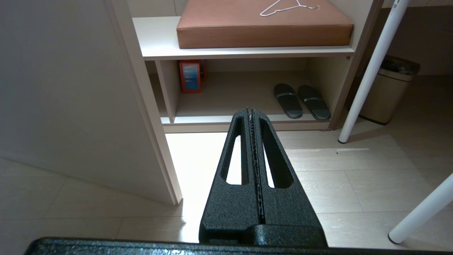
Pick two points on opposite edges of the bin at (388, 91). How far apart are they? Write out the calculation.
Physical size ≈ 31.4 cm
Opposite edges: (375, 122), (403, 59)
Size in pixels = √((403 - 375)² + (122 - 59)²) = 69 px
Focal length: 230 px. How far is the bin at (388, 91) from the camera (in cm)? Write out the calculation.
Distance = focal length · physical size / size in pixels = 230 · 31.4 / 69 = 104.7 cm
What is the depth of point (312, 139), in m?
1.082
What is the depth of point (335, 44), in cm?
91.1
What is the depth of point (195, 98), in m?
1.273
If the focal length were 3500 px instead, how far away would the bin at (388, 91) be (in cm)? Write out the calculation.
Distance = focal length · physical size / size in pixels = 3500 · 31.4 / 69 = 1592.8 cm
